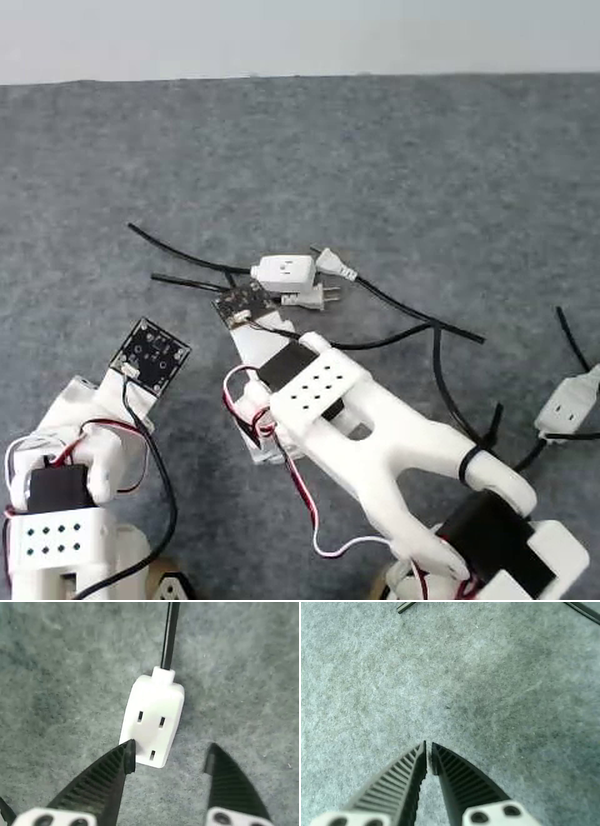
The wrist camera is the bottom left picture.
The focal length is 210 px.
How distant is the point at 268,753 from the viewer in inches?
5.74

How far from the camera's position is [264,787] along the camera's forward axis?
0.519 ft

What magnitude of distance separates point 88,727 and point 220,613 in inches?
4.05

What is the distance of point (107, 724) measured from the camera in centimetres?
13.8

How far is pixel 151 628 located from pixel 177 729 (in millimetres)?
64

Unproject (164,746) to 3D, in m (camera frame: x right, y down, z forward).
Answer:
(0.006, 0.020, 0.126)

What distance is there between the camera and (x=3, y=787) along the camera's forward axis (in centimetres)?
16.1

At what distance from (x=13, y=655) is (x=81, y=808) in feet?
0.32

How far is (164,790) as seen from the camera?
0.16 m

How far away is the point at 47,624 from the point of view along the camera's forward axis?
0.372ft

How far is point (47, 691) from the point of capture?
0.13 meters

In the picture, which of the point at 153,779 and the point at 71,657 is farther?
the point at 153,779

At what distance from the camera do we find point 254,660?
4.73 inches

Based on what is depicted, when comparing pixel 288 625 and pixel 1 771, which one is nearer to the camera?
pixel 288 625

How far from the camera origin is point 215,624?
11.3 centimetres

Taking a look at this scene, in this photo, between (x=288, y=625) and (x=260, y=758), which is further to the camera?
(x=260, y=758)

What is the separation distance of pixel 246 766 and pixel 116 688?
0.11m

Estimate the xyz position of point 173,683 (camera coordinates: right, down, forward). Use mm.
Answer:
(11, -17, 118)

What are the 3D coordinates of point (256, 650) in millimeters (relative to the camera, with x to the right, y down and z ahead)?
(57, -36, 118)

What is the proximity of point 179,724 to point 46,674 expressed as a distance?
0.09 meters

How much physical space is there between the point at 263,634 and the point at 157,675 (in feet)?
0.20
